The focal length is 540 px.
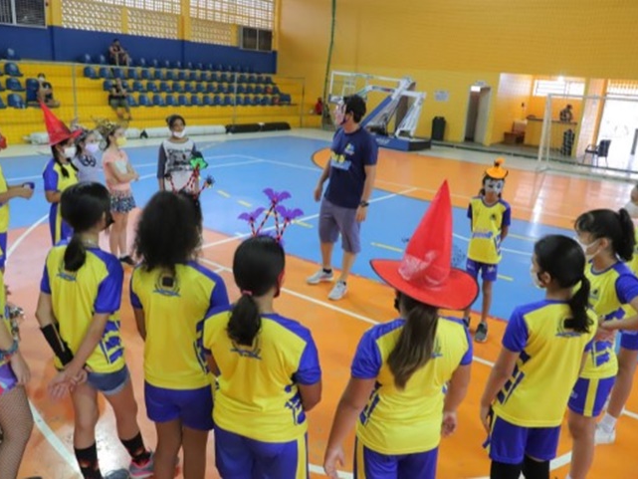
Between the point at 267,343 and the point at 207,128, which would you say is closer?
the point at 267,343

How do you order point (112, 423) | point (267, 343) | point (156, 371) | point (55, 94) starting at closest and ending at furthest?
1. point (267, 343)
2. point (156, 371)
3. point (112, 423)
4. point (55, 94)

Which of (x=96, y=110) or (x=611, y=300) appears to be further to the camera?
(x=96, y=110)

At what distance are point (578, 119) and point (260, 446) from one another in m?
21.9

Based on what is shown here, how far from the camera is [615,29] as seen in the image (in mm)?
17963

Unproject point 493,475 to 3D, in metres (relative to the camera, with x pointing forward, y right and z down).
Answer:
(2.79, 0.90, 1.22)

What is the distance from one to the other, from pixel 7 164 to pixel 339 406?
12.0 metres

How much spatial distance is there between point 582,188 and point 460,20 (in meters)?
9.83

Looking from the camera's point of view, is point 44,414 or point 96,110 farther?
point 96,110

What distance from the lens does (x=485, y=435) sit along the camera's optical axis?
3.86 metres

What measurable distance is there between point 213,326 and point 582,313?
162cm

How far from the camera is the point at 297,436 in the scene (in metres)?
2.30

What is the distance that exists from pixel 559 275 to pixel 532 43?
1975 centimetres

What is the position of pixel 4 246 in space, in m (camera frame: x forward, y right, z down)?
(4.70, -2.78, 0.06)

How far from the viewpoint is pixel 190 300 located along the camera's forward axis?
8.20 feet

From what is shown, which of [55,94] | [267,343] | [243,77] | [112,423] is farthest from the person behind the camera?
[243,77]

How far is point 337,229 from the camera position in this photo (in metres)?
6.39

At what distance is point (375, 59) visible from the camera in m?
23.0

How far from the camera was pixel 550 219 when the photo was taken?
10.4m

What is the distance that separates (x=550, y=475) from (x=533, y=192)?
10583 mm

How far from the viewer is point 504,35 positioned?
1996cm

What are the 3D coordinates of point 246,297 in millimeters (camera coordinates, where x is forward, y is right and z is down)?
(2089, -284, 226)

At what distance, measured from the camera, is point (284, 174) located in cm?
1277
